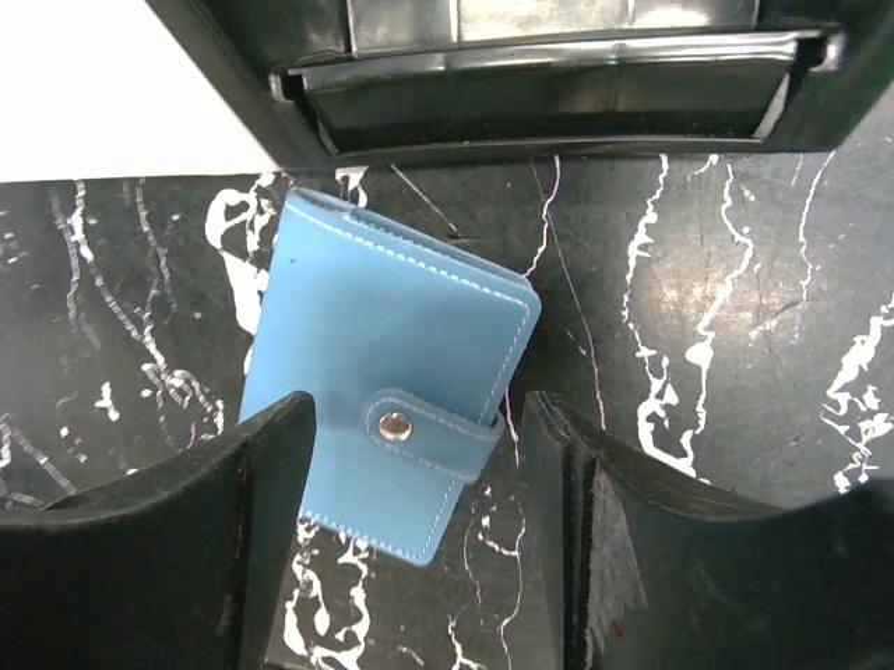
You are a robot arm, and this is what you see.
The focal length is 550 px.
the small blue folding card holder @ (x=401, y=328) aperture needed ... 7.9 centimetres.
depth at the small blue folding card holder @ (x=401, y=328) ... 15.2 centimetres.
